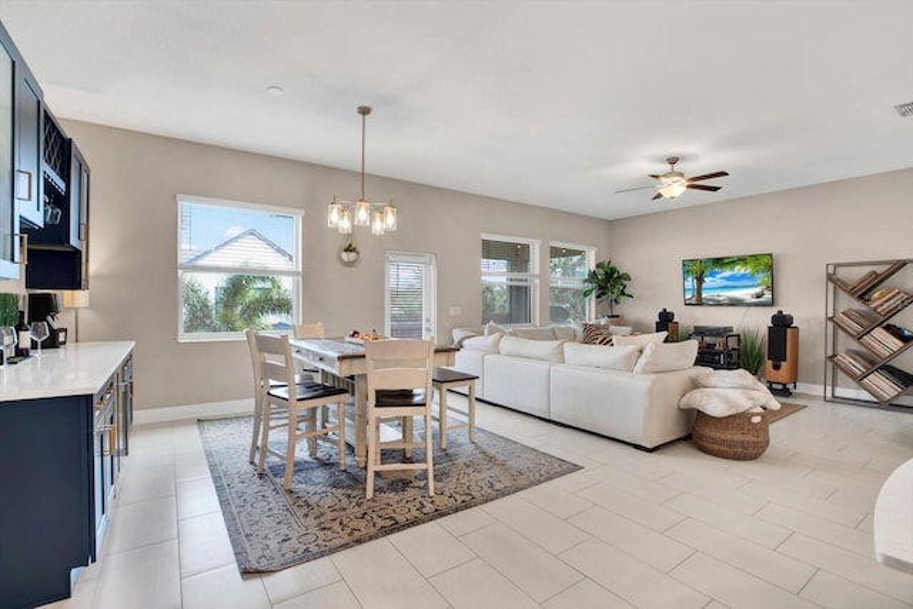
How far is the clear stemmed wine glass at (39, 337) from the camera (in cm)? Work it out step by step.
Edges: (36, 321), (39, 355)
True span ≈ 21.6 cm
Span in pixels = sqrt((39 - 36)^2 + (355 - 321)^2) = 34 px
Focal length ≈ 440 px
Depth = focal length * true span / span in pixels = 440 * 21.6 / 34 = 279.5 cm
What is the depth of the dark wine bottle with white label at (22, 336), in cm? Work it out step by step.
Edges: (21, 310), (23, 357)
True span ≈ 29.4 cm
Span in pixels = sqrt((23 - 21)^2 + (357 - 310)^2) = 47 px
Depth = focal length * true span / span in pixels = 440 * 29.4 / 47 = 275.2 cm
